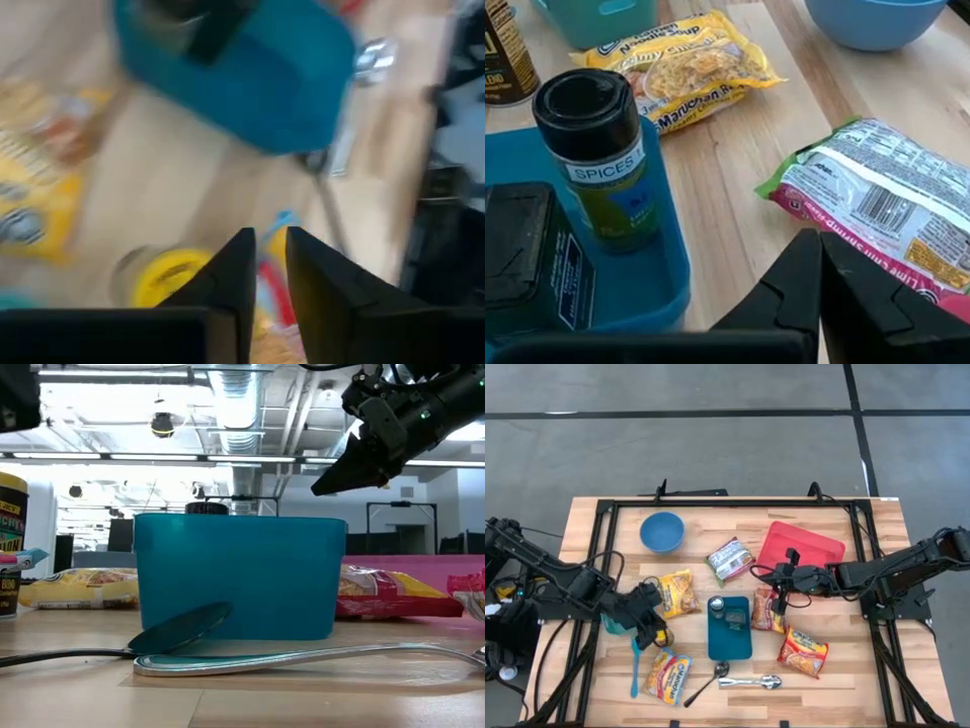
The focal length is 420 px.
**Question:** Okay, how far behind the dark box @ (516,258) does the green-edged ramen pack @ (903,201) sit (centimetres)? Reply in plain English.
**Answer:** The depth gap between the dark box @ (516,258) and the farther green-edged ramen pack @ (903,201) is 6.8 cm.

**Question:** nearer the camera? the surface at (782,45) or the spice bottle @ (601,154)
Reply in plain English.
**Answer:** In the depth comparison of the surface at (782,45) and the spice bottle @ (601,154), the closer one is the spice bottle @ (601,154).

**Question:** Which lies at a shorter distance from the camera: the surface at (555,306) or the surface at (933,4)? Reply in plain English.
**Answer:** Between the surface at (555,306) and the surface at (933,4), the one closer to the camera is the surface at (555,306).

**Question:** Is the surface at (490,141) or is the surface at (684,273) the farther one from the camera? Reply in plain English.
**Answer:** Of the surface at (490,141) and the surface at (684,273), the one sitting further away is the surface at (490,141).

